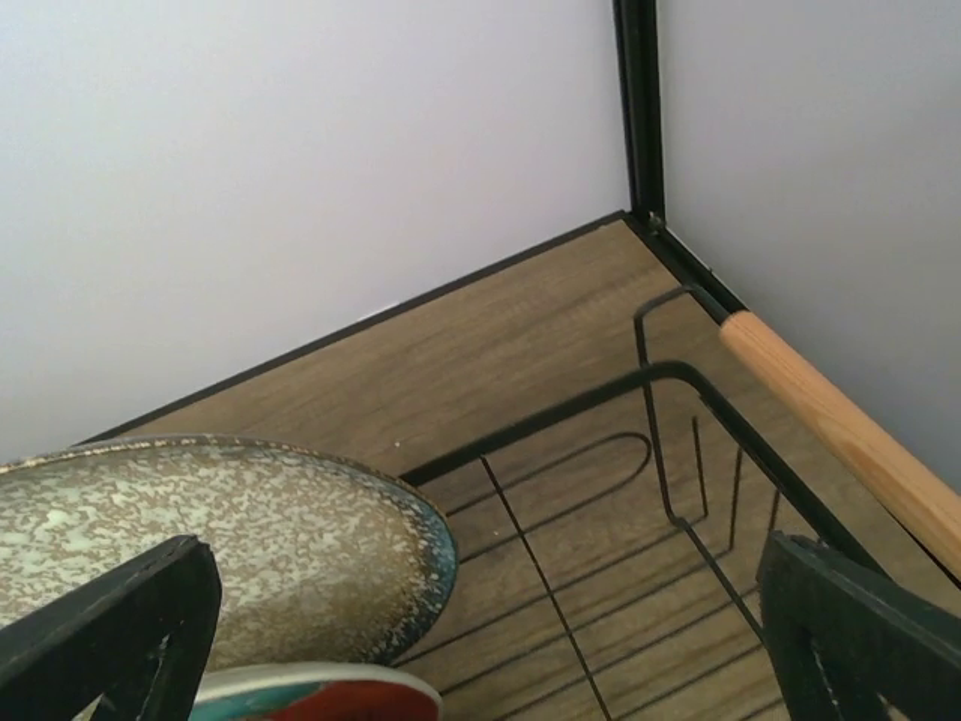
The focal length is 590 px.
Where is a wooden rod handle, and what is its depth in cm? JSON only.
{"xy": [916, 496], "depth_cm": 19.5}
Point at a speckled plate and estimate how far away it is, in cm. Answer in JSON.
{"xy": [335, 556], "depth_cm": 29.6}
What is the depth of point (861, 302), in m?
0.42
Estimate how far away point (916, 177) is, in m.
0.33
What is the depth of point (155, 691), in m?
0.08
